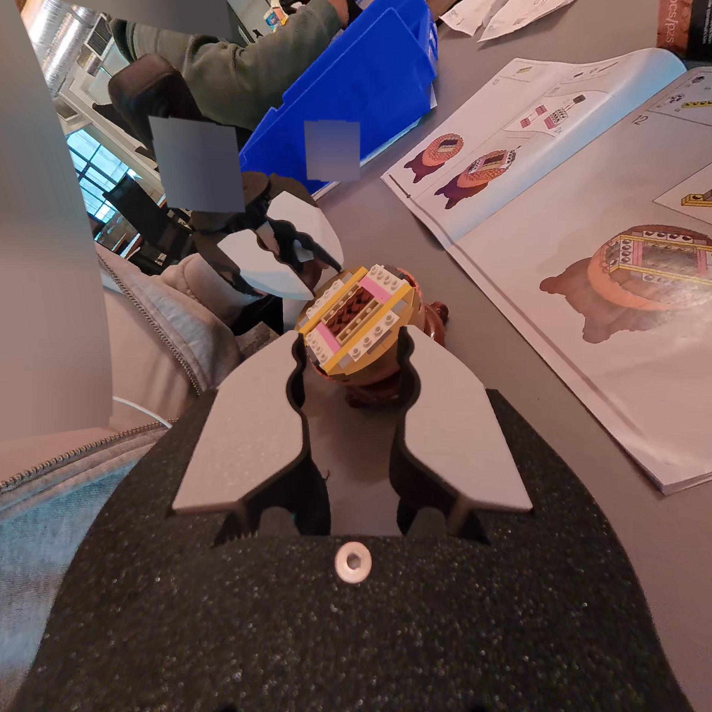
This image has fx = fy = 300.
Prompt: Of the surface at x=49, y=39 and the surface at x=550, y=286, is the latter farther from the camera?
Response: No

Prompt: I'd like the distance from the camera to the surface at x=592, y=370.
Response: 145 millimeters

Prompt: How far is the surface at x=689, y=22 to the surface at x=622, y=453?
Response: 268 millimeters

